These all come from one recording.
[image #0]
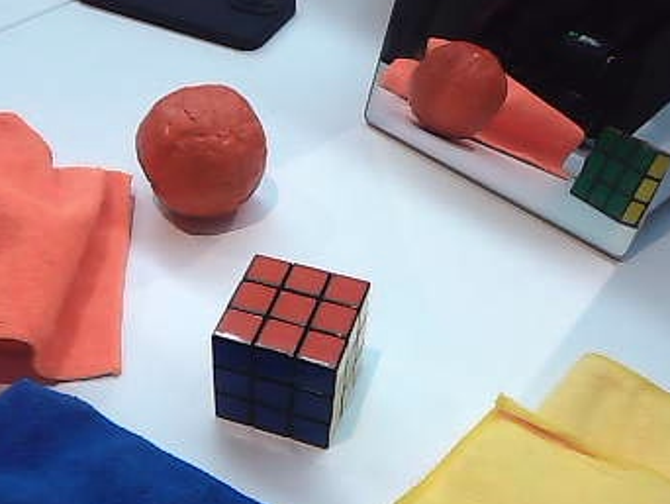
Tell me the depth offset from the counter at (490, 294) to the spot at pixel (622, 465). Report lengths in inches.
-4.2 inches
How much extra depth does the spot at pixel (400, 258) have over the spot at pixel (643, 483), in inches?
5.5 inches
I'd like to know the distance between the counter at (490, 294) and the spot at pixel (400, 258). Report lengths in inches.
2.2 inches
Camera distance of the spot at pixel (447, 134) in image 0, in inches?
22.5 inches
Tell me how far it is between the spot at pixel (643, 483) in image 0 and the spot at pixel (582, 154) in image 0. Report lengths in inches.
8.3 inches
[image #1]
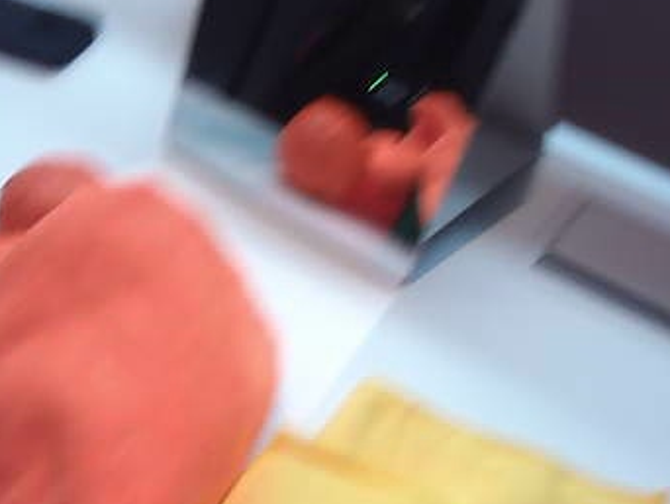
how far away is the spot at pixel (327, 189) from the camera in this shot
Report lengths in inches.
21.8 inches
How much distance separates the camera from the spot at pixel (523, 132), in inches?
24.1 inches
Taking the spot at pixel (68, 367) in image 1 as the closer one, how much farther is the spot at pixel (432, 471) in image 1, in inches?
2.9 inches
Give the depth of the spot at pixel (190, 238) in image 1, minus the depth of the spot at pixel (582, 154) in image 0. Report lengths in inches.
-4.6 inches
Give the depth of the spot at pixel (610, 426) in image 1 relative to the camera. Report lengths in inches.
19.3 inches
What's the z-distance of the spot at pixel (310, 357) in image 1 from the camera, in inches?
19.3 inches
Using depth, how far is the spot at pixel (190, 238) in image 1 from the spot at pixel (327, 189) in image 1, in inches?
6.7 inches
